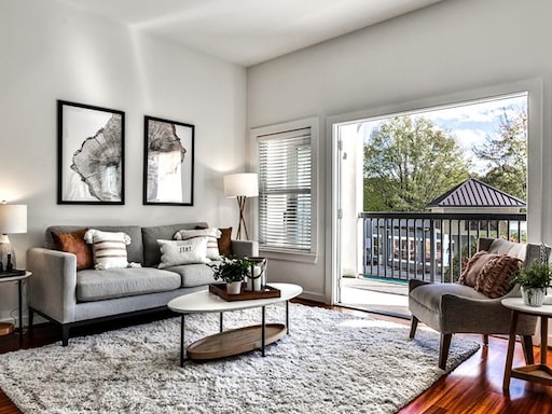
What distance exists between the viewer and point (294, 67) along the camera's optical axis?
202 inches

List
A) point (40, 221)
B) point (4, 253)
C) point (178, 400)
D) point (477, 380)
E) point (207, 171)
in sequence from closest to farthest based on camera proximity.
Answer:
point (178, 400)
point (477, 380)
point (4, 253)
point (40, 221)
point (207, 171)

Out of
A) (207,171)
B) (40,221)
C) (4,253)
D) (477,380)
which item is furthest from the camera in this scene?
(207,171)

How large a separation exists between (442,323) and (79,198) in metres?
3.36

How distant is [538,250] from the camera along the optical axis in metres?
2.70

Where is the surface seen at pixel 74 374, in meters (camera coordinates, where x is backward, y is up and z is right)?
(-2.38, -1.03, -1.23)

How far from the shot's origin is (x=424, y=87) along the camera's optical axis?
406 centimetres

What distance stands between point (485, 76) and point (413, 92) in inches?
25.2

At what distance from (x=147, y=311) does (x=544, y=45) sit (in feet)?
12.8

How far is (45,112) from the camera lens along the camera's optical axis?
12.0 ft

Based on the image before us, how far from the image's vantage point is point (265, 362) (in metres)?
2.67

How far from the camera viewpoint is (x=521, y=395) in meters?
2.41

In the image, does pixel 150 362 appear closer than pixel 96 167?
Yes

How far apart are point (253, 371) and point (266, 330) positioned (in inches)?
24.2

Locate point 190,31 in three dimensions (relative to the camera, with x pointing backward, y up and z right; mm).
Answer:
(-4494, 1953, -962)

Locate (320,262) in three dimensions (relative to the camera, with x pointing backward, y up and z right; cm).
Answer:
(-482, -66, 52)

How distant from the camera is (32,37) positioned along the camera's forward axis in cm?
357

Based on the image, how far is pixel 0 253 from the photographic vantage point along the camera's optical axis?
304 cm

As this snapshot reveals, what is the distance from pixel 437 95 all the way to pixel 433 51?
0.43 meters

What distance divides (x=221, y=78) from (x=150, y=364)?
12.7ft

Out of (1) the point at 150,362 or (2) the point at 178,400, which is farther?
(1) the point at 150,362

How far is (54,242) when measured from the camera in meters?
3.46
